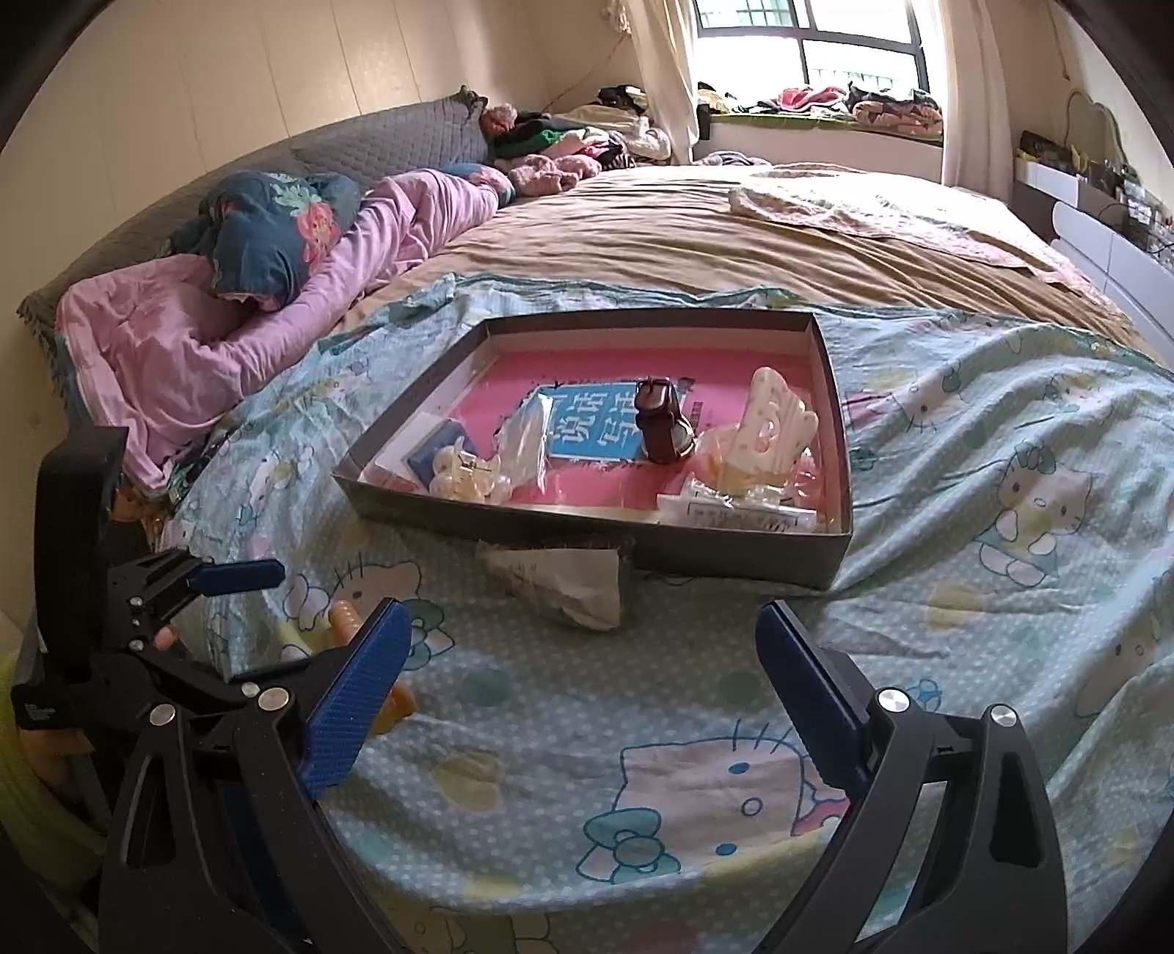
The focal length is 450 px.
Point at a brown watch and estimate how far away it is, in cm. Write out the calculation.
Pixel: (661, 421)
Endpoints: (637, 428), (682, 414)
Apparent span = √((682 − 637)² + (428 − 414)²) = 47 px
Physical span ≈ 2.3 cm
Distance = focal length × physical span ÷ apparent span = 450 × 2.3 ÷ 47 = 22.0 cm
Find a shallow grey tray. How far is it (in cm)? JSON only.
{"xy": [734, 546], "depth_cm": 18.1}
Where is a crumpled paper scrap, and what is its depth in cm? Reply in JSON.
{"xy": [564, 580], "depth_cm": 19.4}
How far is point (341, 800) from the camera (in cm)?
15.3
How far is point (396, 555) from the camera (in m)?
0.254
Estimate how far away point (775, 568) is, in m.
0.183
